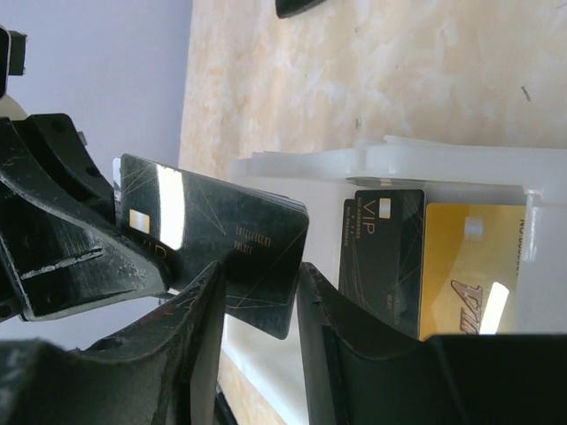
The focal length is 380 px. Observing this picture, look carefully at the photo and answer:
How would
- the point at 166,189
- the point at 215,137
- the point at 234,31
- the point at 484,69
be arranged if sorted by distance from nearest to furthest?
the point at 166,189, the point at 484,69, the point at 234,31, the point at 215,137

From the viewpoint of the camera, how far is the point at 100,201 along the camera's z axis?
18.2 centimetres

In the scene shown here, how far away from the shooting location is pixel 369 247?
226 mm

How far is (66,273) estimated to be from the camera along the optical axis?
174mm

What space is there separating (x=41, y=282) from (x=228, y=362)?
1.011 ft

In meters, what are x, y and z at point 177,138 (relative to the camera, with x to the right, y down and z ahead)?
(-0.194, -0.135, 0.696)

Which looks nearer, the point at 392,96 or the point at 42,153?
the point at 42,153

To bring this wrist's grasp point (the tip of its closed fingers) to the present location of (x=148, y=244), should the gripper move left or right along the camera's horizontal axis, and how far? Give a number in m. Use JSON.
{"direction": "left", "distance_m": 0.050}

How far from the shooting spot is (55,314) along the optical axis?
17.8cm

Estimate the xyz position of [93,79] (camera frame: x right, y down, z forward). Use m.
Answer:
(-0.309, -0.217, 0.612)

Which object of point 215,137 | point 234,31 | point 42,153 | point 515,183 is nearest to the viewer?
point 515,183

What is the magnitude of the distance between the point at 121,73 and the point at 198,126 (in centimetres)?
18.3

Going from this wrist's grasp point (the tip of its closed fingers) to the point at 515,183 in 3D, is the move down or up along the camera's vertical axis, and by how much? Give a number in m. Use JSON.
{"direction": "up", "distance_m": 0.030}

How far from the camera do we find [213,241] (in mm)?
147

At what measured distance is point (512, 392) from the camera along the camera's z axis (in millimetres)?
31

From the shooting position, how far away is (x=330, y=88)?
0.278m

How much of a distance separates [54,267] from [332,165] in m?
0.136

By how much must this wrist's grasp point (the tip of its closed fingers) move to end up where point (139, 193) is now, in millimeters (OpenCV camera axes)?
(-52, -29, 9)

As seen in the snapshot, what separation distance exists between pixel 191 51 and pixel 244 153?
0.298 m

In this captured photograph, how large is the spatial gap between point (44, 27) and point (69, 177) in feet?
1.717

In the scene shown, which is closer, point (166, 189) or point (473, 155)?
point (473, 155)

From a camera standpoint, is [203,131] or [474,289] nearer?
[474,289]

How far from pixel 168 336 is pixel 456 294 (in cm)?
14.1

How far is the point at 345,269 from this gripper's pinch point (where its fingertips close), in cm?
10.9

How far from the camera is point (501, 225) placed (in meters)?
0.156

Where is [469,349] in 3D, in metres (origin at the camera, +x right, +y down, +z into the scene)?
(0.016, 0.012, 0.034)

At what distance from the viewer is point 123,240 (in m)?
0.159
